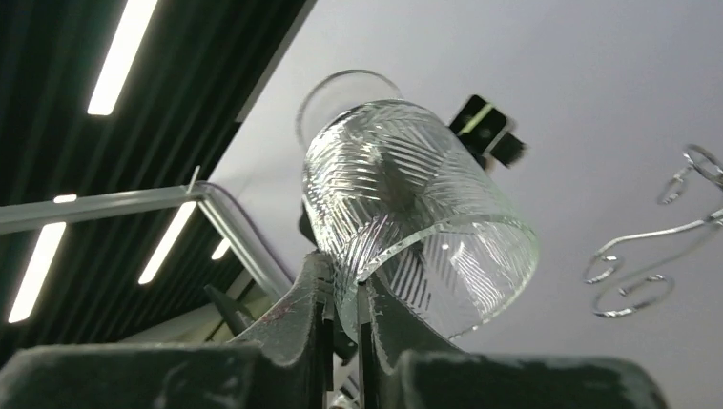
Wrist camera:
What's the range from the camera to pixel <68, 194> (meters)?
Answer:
2.095
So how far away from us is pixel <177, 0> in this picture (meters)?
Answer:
1.803
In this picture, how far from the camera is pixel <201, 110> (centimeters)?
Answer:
234.4
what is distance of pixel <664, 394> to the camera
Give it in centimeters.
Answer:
55.2
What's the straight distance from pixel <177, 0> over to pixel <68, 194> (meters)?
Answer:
1.140
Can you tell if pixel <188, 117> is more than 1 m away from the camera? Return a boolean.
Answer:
true
